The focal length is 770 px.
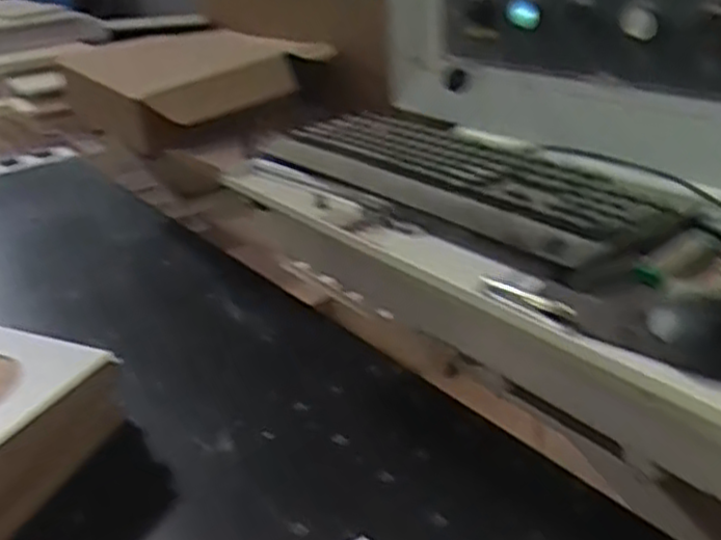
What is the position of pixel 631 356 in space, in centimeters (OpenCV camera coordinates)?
(15.9, 5.1, 45.1)

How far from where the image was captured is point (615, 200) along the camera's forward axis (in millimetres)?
613

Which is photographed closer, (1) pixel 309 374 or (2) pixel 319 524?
(2) pixel 319 524

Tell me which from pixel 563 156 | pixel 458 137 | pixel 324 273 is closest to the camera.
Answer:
pixel 563 156

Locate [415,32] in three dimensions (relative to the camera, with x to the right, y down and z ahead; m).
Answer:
(0.063, -0.276, 0.889)

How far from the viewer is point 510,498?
26.14 inches

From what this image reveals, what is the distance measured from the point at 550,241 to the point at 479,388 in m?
1.00

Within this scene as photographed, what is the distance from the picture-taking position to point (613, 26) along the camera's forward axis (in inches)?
26.40

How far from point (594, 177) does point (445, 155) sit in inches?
6.05

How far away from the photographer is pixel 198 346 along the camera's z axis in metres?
0.98

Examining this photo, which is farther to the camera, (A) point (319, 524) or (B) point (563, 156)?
(B) point (563, 156)

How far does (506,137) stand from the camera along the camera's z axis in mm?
797

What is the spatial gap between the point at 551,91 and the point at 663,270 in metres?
0.27

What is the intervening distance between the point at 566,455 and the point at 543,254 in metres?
0.98

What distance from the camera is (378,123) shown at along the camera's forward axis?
870mm

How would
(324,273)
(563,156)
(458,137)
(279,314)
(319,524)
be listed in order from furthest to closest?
(324,273) > (279,314) > (458,137) > (563,156) > (319,524)

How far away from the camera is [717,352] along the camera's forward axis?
0.44 m

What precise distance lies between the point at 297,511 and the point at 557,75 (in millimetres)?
476

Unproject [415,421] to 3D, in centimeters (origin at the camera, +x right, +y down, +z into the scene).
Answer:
(5.6, 15.4, 77.9)

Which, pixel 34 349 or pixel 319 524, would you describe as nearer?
pixel 319 524

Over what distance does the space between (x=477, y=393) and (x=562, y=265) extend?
101.1 cm

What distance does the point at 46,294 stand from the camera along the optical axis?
3.715 feet

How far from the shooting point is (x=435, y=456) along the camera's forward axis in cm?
72.7
